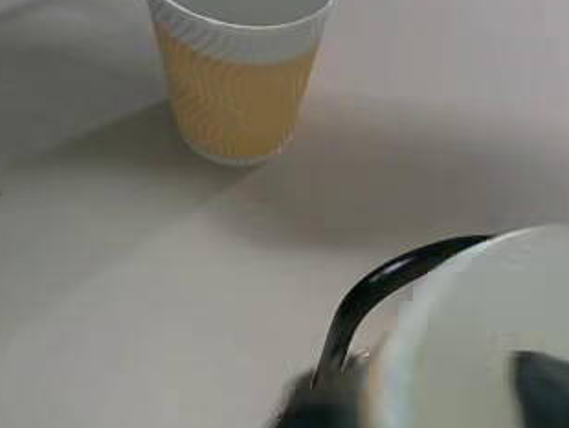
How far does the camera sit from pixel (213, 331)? Roughly 286 mm.
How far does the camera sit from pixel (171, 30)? Roughly 276 mm.
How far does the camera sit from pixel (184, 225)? Roughly 312 mm.
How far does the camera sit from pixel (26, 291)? Roughly 289 mm.
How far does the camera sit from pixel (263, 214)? Roughly 319 mm.
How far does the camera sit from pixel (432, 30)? Roughly 397 mm.
